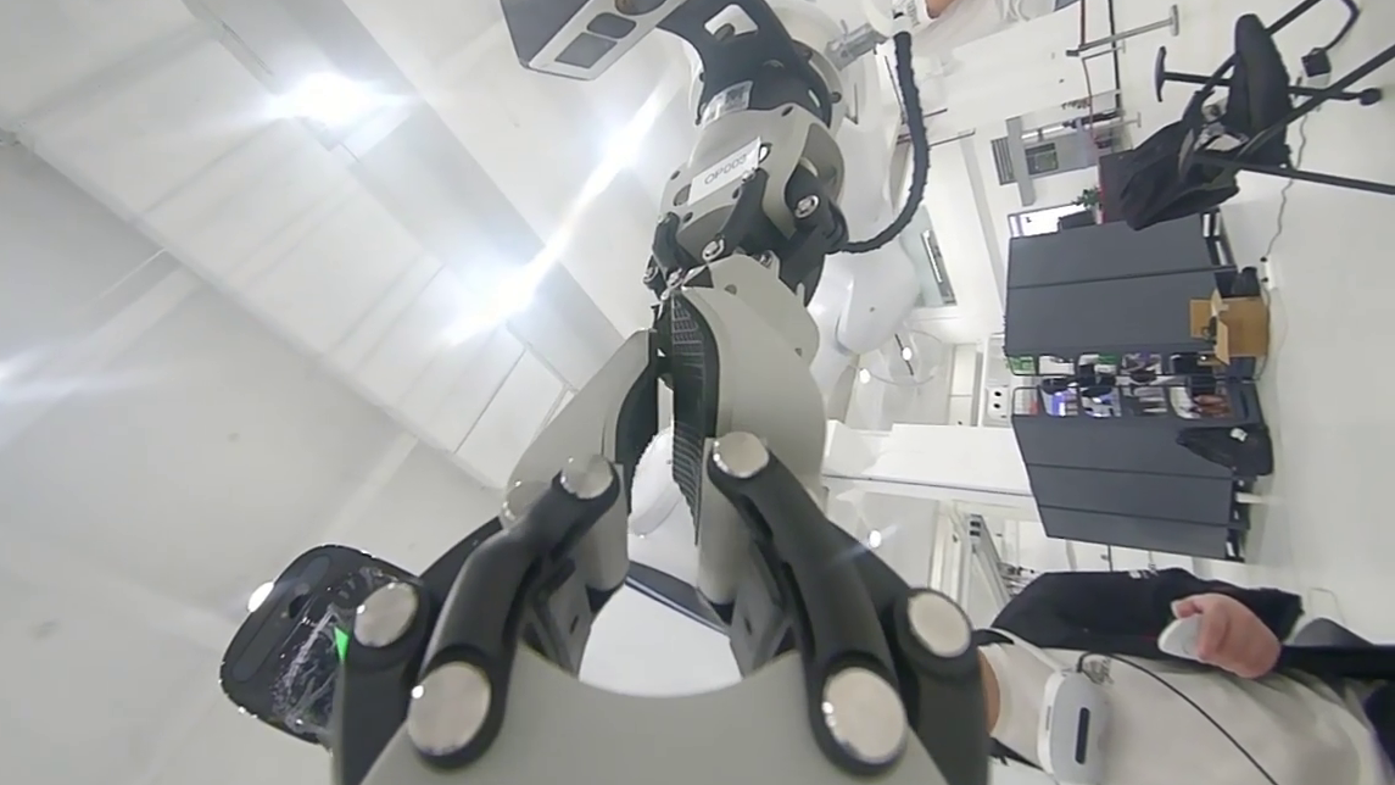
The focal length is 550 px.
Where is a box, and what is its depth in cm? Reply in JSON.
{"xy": [1234, 324], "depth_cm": 347.4}
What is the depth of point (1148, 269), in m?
4.02
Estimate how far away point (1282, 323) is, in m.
3.08
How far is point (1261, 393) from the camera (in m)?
3.46
